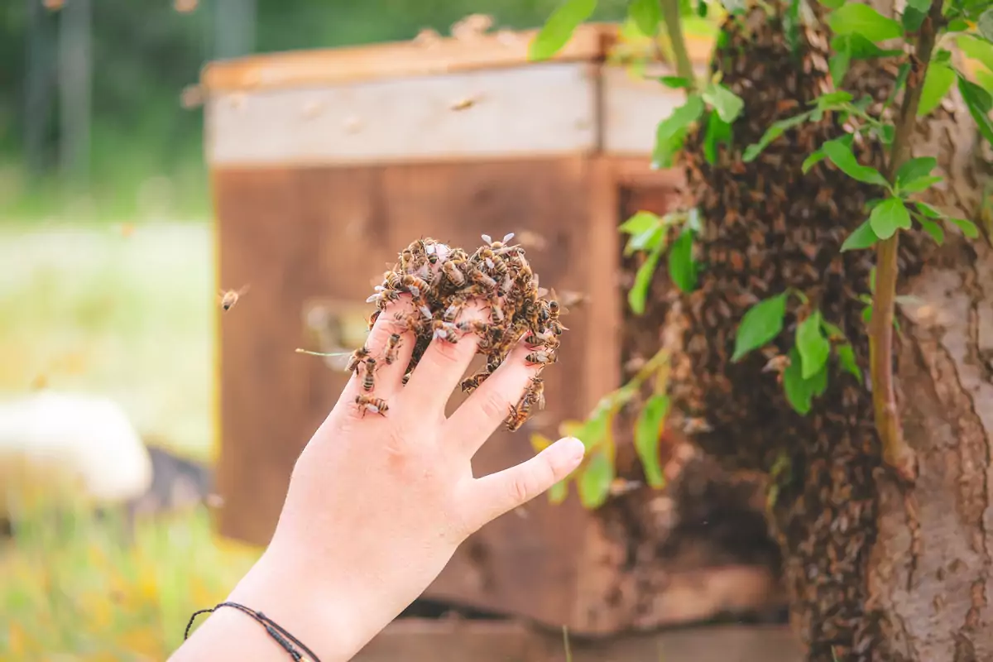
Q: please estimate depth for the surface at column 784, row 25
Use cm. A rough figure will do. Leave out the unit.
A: 83
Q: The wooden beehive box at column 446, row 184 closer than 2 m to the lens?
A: Yes.
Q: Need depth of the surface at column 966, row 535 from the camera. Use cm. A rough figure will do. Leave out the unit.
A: 83
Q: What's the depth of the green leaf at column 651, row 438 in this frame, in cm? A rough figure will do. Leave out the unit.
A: 92
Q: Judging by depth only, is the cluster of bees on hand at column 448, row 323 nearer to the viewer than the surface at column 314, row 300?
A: Yes.
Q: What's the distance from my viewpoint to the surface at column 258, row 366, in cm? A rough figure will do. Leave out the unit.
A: 122
